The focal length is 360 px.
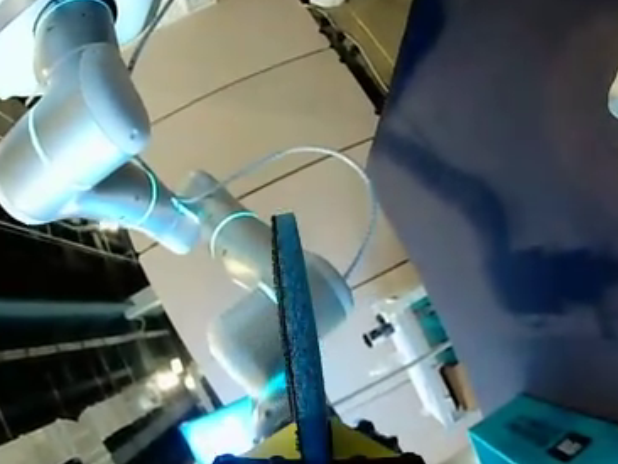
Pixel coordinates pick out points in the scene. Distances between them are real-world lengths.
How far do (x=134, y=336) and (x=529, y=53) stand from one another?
7.16 metres

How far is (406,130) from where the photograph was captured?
2.102 ft

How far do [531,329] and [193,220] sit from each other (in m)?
0.61

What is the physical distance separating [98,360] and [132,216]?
5.74 metres

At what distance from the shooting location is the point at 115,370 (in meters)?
5.12

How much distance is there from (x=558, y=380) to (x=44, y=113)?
772mm

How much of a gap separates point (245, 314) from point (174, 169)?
1.99m

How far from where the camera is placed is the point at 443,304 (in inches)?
33.36

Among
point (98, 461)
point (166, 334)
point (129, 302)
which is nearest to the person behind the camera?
point (98, 461)

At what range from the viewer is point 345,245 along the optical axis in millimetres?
2189

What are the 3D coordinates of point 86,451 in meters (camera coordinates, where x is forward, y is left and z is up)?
(3.523, 3.142, -2.866)

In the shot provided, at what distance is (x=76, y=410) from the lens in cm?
379.5

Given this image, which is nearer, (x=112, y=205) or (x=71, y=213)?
(x=71, y=213)

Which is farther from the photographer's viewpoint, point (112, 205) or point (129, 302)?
point (129, 302)

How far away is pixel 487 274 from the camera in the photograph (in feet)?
1.87

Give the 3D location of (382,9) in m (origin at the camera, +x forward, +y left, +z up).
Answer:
(1.698, -0.389, 1.270)

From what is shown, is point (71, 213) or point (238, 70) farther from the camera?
point (238, 70)

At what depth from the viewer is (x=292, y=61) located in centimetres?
234.2

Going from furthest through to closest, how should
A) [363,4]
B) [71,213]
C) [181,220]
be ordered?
[363,4] > [181,220] > [71,213]

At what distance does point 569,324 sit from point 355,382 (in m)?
1.95

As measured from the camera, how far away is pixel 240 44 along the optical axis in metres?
2.33

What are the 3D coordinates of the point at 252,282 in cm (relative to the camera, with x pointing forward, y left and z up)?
(49.7, 8.0, -7.1)

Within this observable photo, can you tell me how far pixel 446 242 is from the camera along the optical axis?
0.68 m
